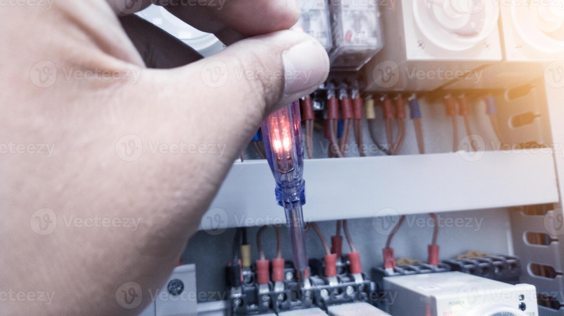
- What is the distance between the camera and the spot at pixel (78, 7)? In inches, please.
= 3.8
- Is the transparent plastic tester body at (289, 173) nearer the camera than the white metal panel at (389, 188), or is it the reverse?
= transparent plastic tester body
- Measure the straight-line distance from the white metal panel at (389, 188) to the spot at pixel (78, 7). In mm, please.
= 188
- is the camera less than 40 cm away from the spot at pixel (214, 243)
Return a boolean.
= True
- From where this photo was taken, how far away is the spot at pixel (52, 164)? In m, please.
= 0.099
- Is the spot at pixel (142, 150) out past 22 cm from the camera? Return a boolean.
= False
